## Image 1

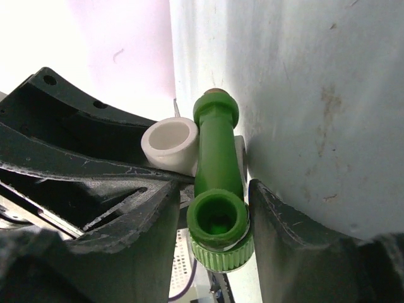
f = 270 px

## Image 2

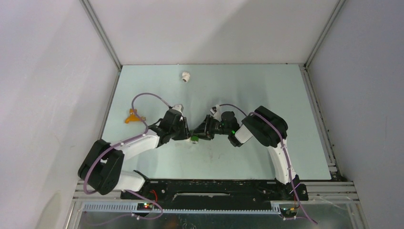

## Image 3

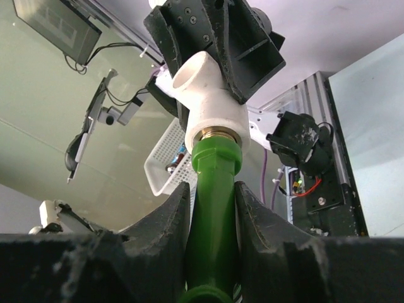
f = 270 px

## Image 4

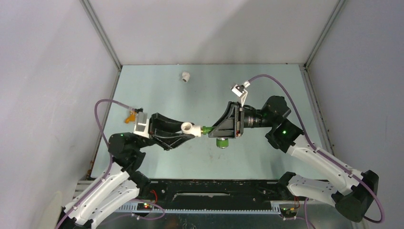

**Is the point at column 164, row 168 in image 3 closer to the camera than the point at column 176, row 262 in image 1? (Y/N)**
N

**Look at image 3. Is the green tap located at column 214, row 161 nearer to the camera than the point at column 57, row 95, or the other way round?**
the green tap located at column 214, row 161

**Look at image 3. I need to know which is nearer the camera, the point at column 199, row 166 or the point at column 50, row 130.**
the point at column 199, row 166

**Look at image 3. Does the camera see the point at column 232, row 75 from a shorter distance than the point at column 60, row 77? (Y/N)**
Y

